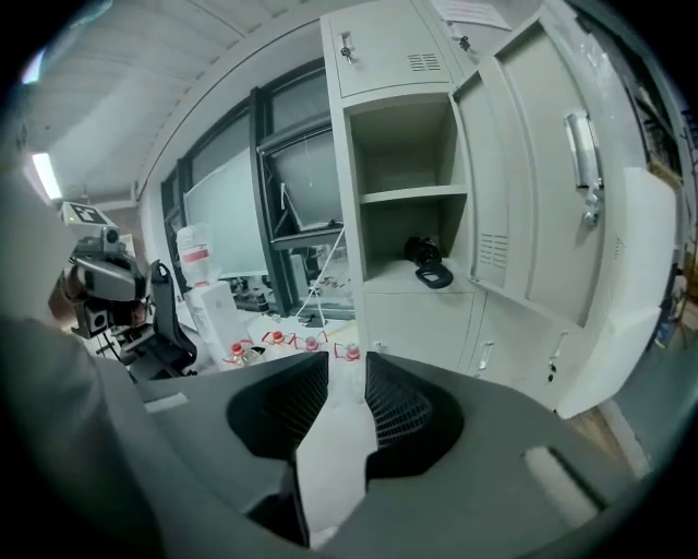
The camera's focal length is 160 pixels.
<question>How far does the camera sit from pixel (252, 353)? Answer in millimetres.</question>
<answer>About 936 millimetres.</answer>
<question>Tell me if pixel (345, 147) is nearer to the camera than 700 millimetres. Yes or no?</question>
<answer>Yes</answer>
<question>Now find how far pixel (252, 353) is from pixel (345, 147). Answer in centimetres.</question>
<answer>Straight line: 119.3 centimetres.</answer>
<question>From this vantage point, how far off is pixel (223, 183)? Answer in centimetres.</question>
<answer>Maybe 139.2 centimetres.</answer>
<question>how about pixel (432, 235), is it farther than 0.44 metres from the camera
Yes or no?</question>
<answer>Yes</answer>
